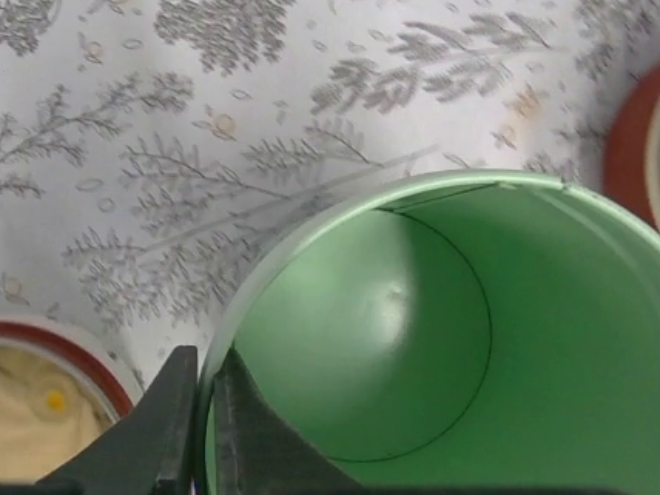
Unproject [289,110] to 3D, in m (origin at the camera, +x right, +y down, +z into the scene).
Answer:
(-0.019, -0.059, 0.290)

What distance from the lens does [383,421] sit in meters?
0.19

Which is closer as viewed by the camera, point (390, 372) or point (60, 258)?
point (390, 372)

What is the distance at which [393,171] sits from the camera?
0.980 ft

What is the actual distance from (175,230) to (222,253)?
23 millimetres

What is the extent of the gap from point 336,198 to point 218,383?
186mm

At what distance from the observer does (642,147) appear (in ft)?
0.91

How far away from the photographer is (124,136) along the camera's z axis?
27.9 centimetres

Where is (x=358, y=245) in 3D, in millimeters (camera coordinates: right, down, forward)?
(7, 0, 186)

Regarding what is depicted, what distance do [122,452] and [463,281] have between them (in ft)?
0.42

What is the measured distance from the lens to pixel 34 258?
27.3 cm

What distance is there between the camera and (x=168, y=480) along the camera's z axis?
0.241 feet

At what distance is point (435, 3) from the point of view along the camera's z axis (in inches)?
11.80

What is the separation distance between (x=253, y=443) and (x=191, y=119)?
21.8cm

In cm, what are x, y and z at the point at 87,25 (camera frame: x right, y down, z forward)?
(-10.4, -9.6, 27.5)

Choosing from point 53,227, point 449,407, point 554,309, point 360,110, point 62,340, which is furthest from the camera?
point 360,110

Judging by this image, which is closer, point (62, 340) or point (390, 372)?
point (390, 372)

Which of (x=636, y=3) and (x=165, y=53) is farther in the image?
(x=636, y=3)

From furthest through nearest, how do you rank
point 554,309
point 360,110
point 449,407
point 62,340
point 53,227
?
point 360,110
point 53,227
point 62,340
point 449,407
point 554,309

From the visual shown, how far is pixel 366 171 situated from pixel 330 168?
0.02 metres

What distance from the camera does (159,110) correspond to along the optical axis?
281 millimetres

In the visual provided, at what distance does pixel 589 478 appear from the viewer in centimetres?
16.1

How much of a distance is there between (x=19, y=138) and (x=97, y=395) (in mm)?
121
